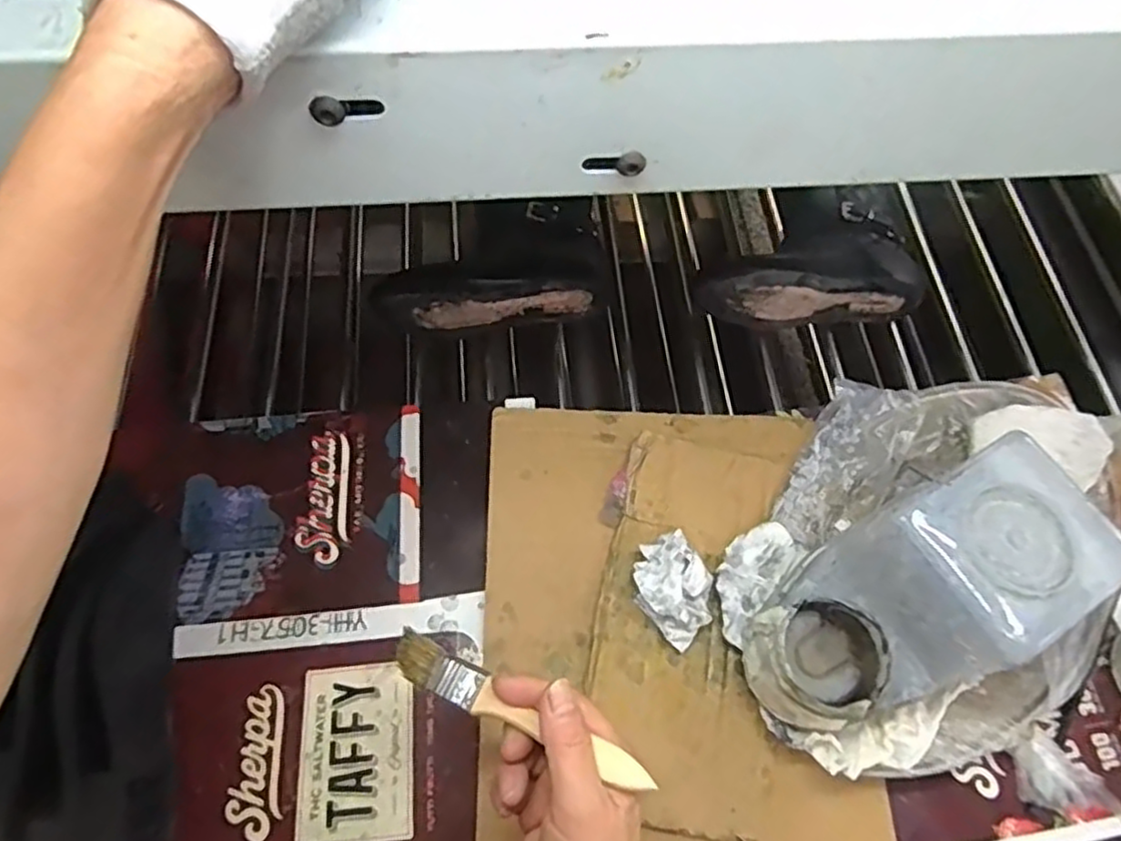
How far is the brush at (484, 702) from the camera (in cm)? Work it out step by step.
Opposite edges: (398, 641), (657, 790)
Physical size across the line of sight ≈ 15.2 cm
Apparent size = sqrt((657 - 398)^2 + (790 - 641)^2) = 299 px
Focal length ≈ 700 px
Depth = focal length * physical size / apparent size = 700 * 15.2 / 299 = 35.6 cm
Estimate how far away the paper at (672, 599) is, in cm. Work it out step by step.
Opposite edges: (640, 544), (700, 628)
Physical size across the line of sight ≈ 6.9 cm
Apparent size = sqrt((700 - 640)^2 + (628 - 544)^2) = 103 px
Depth = focal length * physical size / apparent size = 700 * 6.9 / 103 = 46.9 cm
